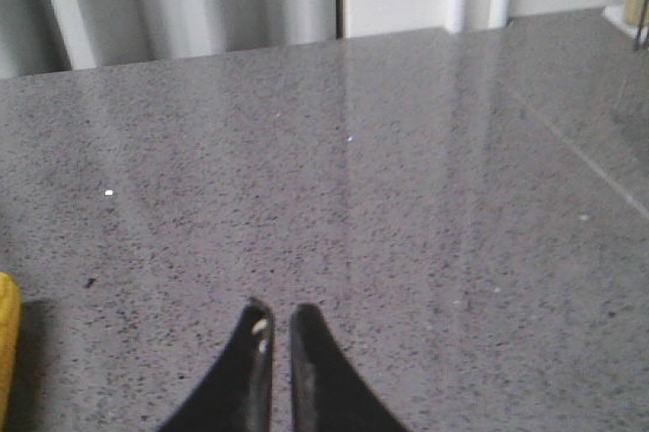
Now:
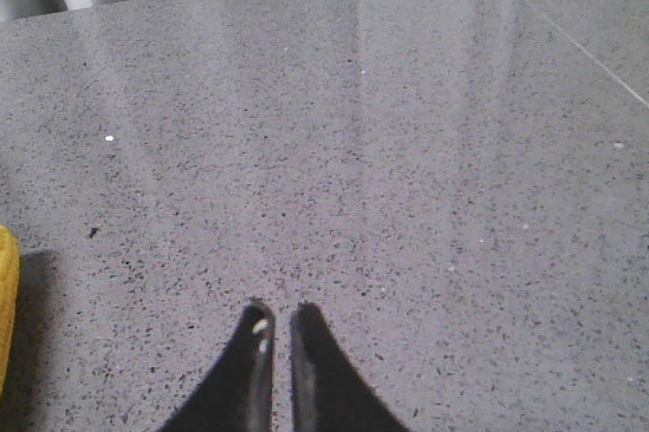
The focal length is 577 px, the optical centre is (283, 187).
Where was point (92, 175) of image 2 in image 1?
[91, 227]
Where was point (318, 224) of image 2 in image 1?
[304, 281]
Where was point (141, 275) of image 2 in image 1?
[135, 325]
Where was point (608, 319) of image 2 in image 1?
[571, 380]
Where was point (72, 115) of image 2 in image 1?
[74, 169]
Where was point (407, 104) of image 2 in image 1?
[390, 171]
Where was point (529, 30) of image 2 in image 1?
[502, 107]
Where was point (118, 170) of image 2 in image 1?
[116, 223]
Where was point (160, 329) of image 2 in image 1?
[152, 379]
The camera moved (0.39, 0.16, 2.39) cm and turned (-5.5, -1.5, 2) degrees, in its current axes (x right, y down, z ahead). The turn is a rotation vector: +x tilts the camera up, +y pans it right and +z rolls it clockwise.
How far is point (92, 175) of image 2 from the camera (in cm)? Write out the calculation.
Same point in image 1: (91, 227)
Lens distortion: small
Corrected for the turn = (91, 227) rotated by (5.5, 1.5, -2) degrees = (109, 178)
Parallax in x = 109 − 92 = 17 px
Pixels from centre = 109 − 283 = -174 px
Depth = (focal length × move right − pixels from centre × move ahead) ÷ parallax = (577 × 0.39 − (-174) × 2.39) ÷ 17 = (225.03 − (-415.86)) ÷ 17 = 640.89 ÷ 17 = 37.7 cm
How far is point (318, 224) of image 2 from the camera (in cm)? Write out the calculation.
Same point in image 1: (304, 281)
Lens distortion: small
Corrected for the turn = (304, 281) rotated by (5.5, 1.5, -2) degrees = (321, 224)
Parallax in x = 321 − 318 = 3 px, too small to triangulate
Depth ≈ 32.2 cm
